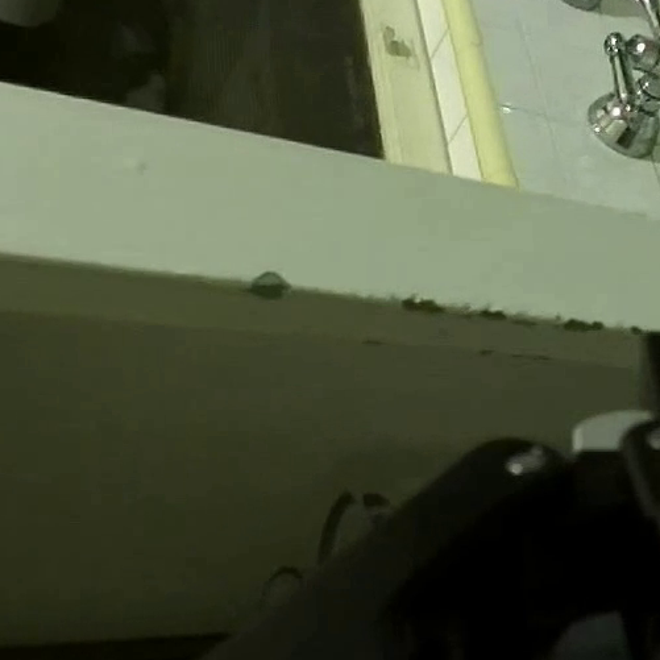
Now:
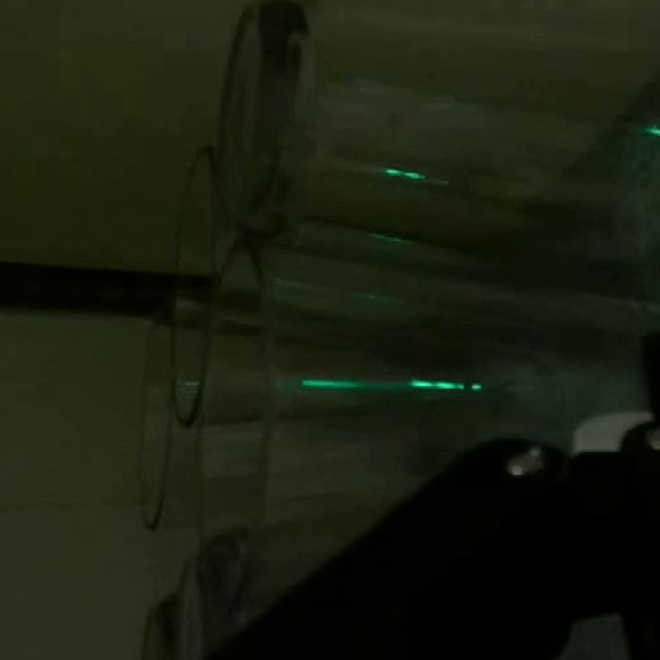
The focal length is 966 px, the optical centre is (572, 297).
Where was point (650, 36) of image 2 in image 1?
hidden
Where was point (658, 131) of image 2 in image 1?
hidden
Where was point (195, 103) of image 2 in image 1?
[279, 529]
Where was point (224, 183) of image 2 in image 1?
hidden
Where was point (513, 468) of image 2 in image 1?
on the gripper
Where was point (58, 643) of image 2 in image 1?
out of view
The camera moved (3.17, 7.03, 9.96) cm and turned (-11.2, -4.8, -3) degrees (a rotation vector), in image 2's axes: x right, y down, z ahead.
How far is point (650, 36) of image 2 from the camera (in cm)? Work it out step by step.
Same point in image 1: hidden, so can't triangulate
Depth by eye ≈ 29.9 cm
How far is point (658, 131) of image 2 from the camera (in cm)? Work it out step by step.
Same point in image 1: hidden, so can't triangulate
Depth by eye ≈ 29.2 cm
